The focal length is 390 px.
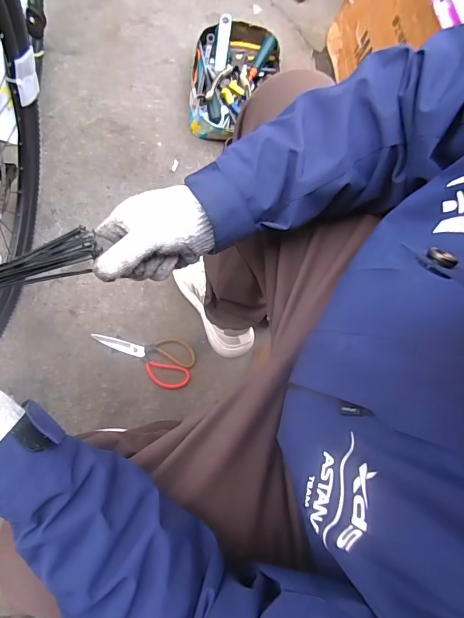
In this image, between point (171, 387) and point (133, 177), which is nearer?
point (171, 387)

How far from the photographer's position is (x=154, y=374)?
0.818m

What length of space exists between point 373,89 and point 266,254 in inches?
7.38

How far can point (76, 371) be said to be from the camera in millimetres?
787

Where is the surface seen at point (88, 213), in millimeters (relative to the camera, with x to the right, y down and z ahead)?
(-362, -224, 911)

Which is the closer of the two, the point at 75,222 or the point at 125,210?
the point at 125,210

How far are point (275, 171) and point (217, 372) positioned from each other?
55.5cm

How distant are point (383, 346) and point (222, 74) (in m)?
0.955

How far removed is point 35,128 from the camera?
30.21 inches

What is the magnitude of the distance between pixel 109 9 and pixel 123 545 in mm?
1322

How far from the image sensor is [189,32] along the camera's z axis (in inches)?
44.26

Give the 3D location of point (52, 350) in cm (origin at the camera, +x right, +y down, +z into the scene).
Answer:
(-40.8, 9.9, 78.5)

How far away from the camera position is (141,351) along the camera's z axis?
82.6 centimetres

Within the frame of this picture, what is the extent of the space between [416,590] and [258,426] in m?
0.242

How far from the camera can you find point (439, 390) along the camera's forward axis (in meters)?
0.219

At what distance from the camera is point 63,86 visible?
3.289 feet

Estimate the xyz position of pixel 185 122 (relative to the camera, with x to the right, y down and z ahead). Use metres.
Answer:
(-0.141, -0.466, 1.039)

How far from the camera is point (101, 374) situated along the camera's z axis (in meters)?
0.795

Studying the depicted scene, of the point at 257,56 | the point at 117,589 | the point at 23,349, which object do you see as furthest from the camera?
the point at 257,56

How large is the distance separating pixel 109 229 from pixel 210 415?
0.724ft

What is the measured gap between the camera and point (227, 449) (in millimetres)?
384

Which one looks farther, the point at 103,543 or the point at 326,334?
the point at 326,334

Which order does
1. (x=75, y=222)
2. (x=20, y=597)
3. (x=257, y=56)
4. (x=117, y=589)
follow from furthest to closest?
(x=257, y=56)
(x=75, y=222)
(x=20, y=597)
(x=117, y=589)
